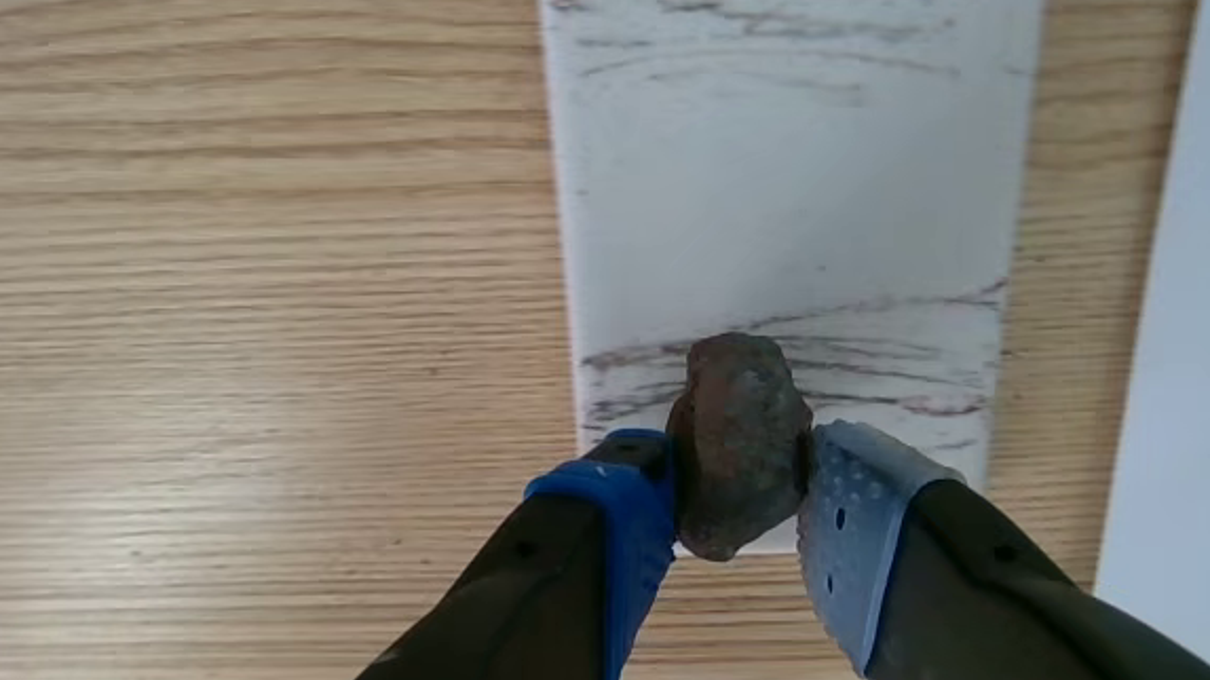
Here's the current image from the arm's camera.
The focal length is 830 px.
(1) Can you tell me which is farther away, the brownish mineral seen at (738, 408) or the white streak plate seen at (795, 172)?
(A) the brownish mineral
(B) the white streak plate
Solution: A
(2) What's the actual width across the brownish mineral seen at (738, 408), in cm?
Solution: 2.0 centimeters
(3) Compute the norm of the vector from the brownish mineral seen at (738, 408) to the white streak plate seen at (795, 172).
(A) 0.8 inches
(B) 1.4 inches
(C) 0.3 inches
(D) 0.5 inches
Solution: B
